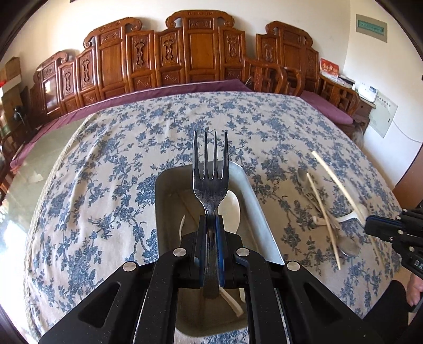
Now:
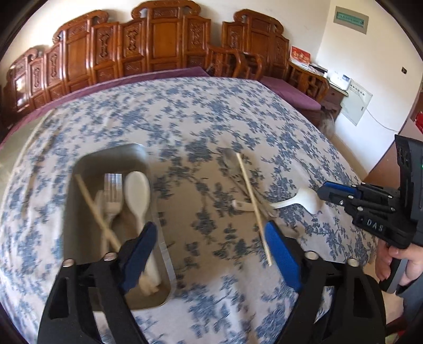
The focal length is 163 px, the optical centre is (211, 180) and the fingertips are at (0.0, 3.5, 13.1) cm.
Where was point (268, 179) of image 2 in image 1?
[331, 197]
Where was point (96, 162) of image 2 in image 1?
[180, 176]
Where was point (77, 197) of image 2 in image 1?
[161, 215]
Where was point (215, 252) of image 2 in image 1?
[301, 261]
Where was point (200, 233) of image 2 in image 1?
[289, 246]
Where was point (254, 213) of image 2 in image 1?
[326, 226]
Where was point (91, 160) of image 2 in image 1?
[175, 174]
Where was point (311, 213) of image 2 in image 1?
[363, 226]
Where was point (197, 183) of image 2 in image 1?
[279, 200]
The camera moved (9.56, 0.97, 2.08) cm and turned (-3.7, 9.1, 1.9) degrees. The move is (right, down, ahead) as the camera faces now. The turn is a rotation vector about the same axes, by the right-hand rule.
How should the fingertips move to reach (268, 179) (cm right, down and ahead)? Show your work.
In image 1: (331, 197)
Lens distortion: too large to triangulate
Depth ~ 27.4 cm
Right of the camera ~ 10.1 cm
Down from the camera ~ 0.0 cm
Offset = (right, down, depth) - fingertips = (10.1, 0.0, 27.4) - (0.0, 3.5, 13.1) = (10.1, -3.5, 14.3) cm
Between the fingers? no
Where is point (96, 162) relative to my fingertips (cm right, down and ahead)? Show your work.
In image 1: (180, 176)
Lens distortion: too large to triangulate
Depth ~ 20.5 cm
Right of the camera ~ -17.7 cm
Down from the camera ~ -2.8 cm
Offset = (right, down, depth) - fingertips = (-17.7, -2.8, 20.5) - (0.0, 3.5, 13.1) = (-17.7, -6.3, 7.4) cm
Between the fingers? no
